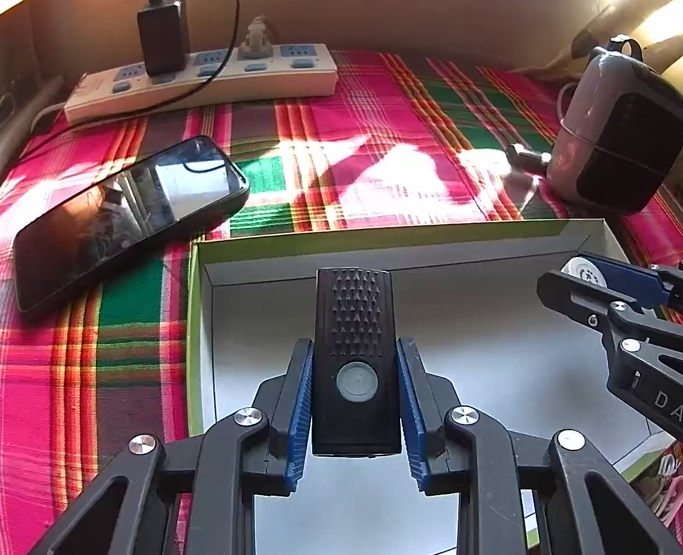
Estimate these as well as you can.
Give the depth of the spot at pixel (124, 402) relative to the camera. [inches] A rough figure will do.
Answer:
5 inches.
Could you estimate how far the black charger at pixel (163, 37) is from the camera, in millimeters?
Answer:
215 millimeters.
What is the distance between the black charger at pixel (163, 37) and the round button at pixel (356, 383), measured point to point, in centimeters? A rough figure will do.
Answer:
30 centimeters.
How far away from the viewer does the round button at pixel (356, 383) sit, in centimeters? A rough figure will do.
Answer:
11 centimeters.
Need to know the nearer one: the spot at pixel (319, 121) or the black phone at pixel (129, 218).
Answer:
The black phone at pixel (129, 218).
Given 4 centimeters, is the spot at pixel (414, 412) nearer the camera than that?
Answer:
No.
